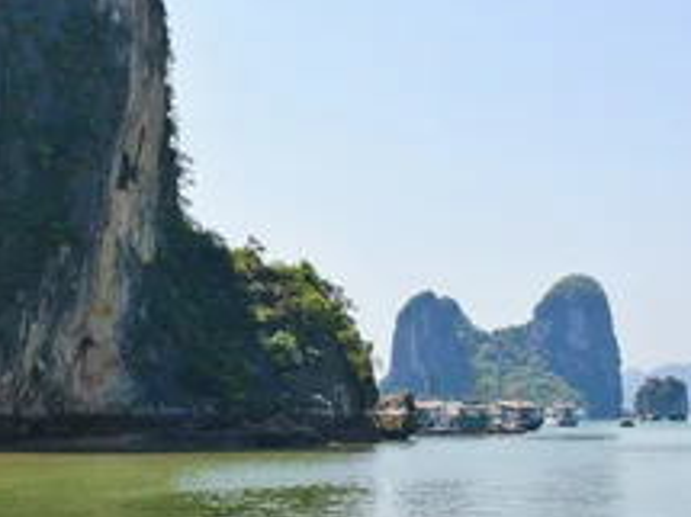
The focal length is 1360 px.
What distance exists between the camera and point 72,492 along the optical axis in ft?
150

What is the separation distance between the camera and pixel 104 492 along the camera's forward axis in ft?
151

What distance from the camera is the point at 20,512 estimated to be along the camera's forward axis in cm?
3686

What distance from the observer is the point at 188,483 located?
176 feet

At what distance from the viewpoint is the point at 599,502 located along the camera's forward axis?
4826 centimetres

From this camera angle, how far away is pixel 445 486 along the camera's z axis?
2259 inches

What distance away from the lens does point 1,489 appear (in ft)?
153

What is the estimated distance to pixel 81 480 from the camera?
177 ft

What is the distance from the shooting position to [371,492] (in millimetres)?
51135
